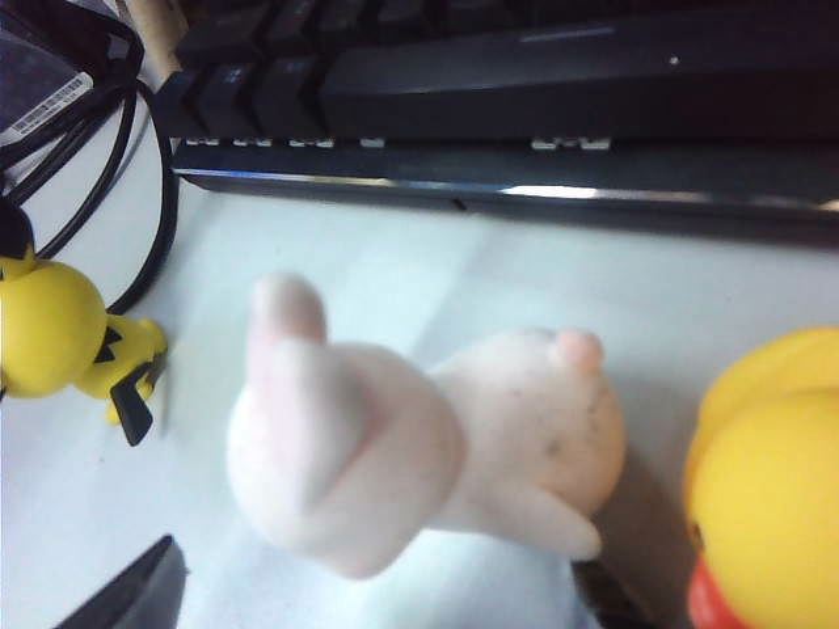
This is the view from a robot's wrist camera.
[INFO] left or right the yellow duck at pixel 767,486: Right
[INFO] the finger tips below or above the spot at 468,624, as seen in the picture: Above
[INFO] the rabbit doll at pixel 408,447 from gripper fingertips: 0.025 m
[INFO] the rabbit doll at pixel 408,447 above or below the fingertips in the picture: Above
